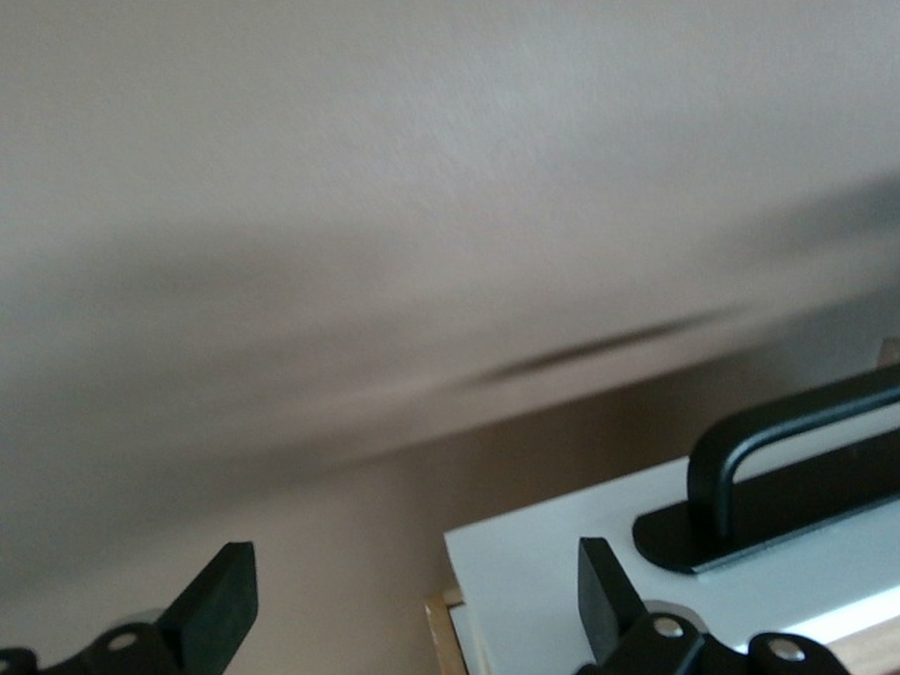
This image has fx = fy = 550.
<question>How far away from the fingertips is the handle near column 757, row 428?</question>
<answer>0.106 m</answer>
